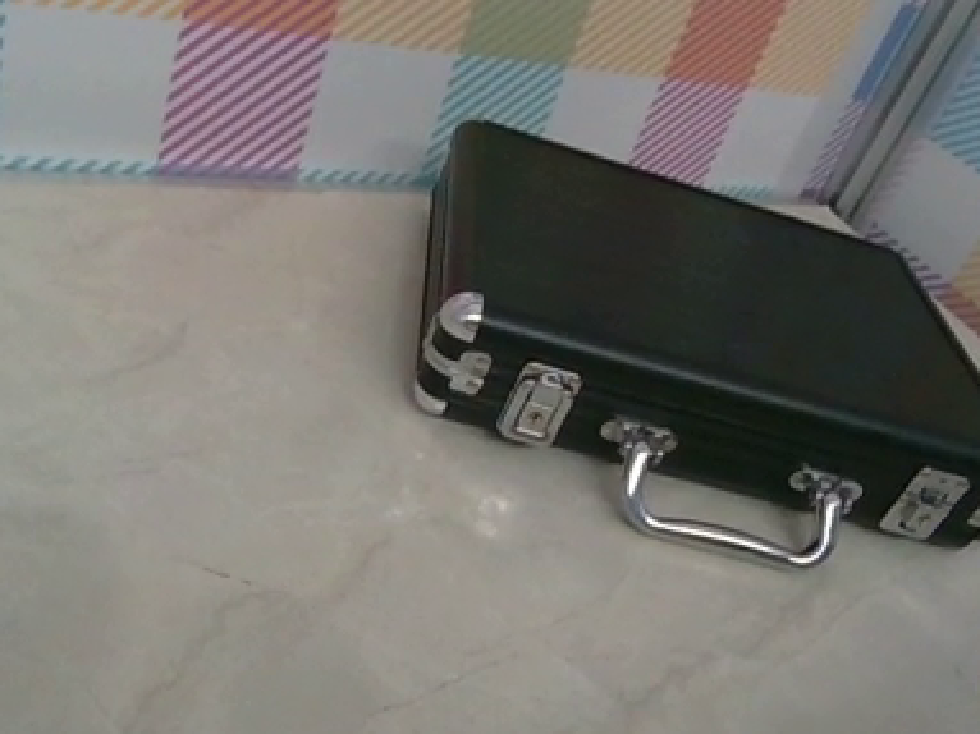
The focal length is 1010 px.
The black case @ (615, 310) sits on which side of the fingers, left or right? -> Right, no doubt.
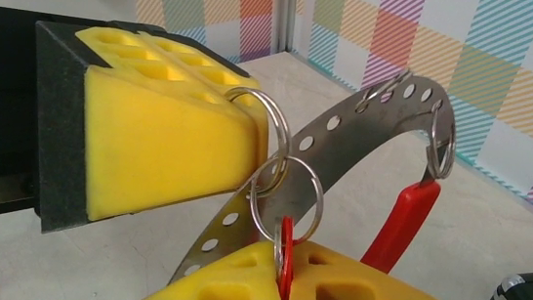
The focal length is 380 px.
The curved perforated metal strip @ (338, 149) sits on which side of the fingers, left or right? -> Right, no doubt.
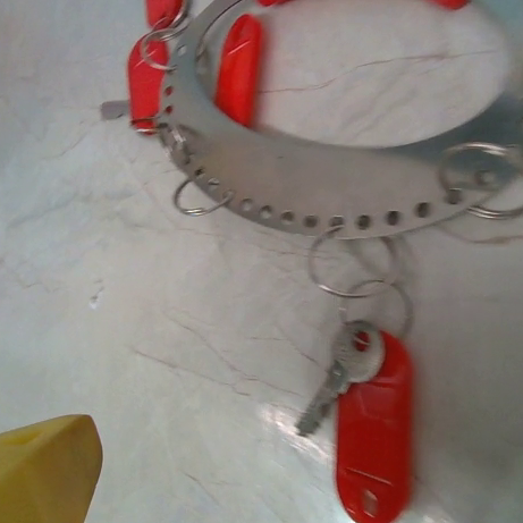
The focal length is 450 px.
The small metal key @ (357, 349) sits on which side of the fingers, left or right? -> Right, no doubt.
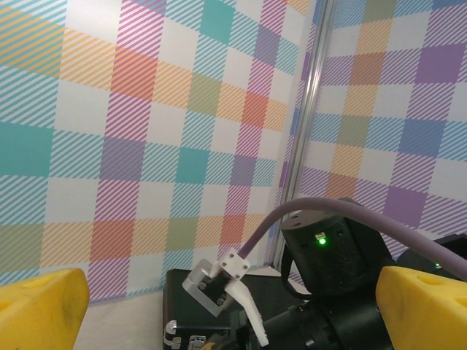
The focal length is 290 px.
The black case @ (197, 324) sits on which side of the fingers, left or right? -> Left, no doubt.
